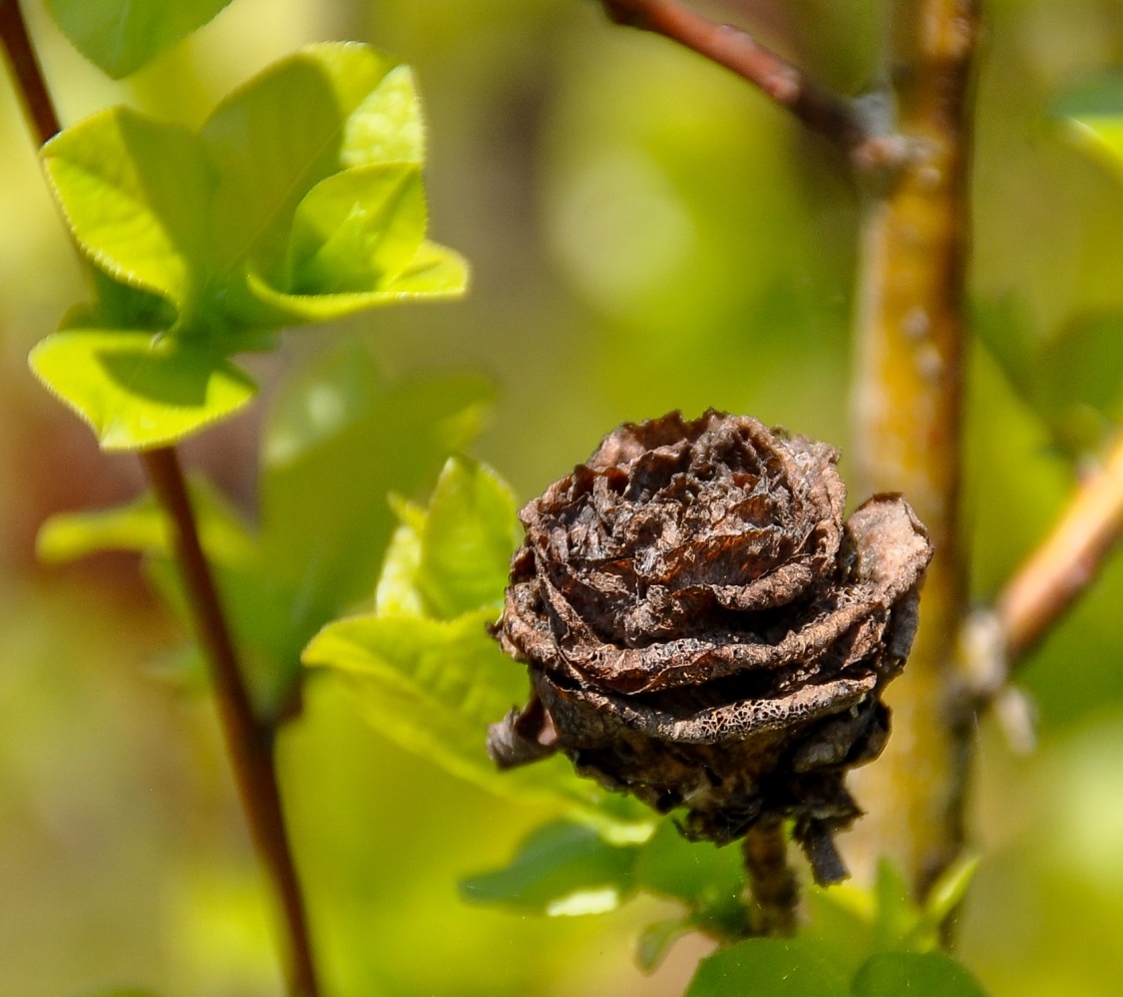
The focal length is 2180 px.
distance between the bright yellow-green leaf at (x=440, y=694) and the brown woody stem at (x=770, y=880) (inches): 0.8
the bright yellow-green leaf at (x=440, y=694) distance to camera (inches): 4.6
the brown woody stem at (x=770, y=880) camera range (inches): 4.3
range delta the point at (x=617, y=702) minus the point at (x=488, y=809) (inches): -2.6
